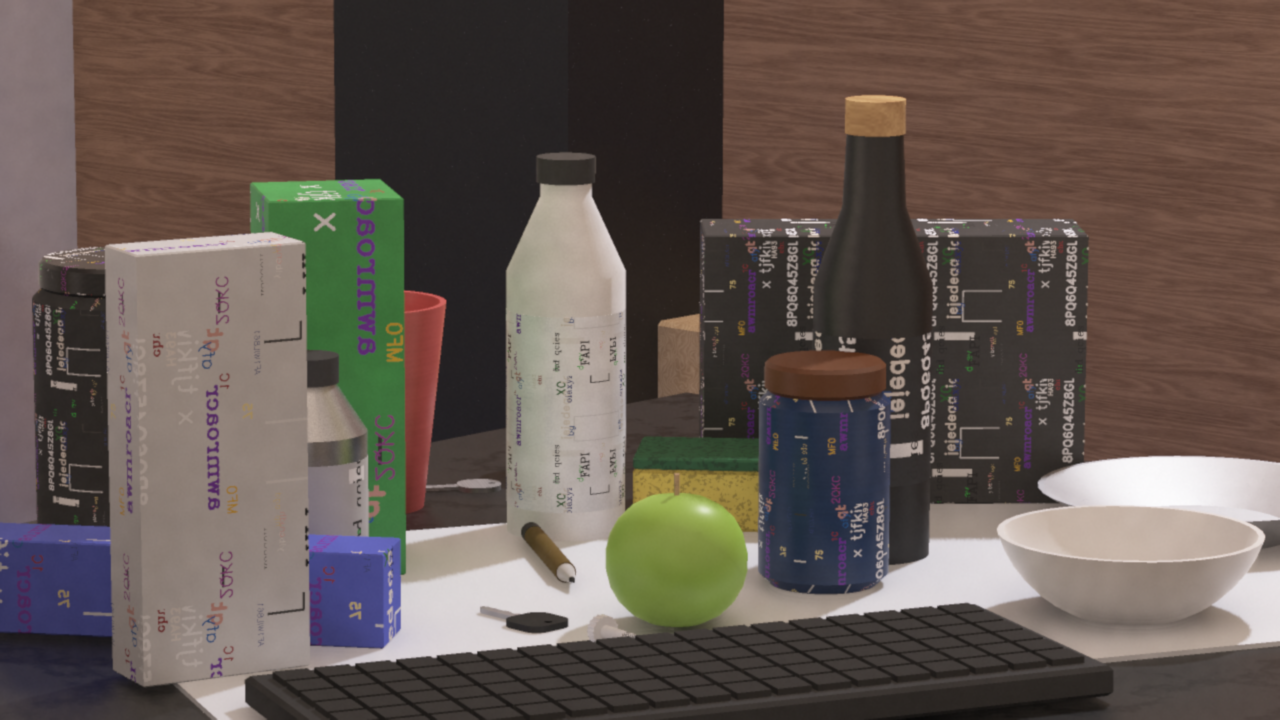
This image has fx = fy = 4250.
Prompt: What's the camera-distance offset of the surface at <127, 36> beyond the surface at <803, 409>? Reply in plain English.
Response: 3.88 m farther.

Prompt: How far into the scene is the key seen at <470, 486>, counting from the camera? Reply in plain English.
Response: It's 2.31 m away.

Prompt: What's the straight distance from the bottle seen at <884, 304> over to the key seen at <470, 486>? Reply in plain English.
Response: Approximately 0.31 m.

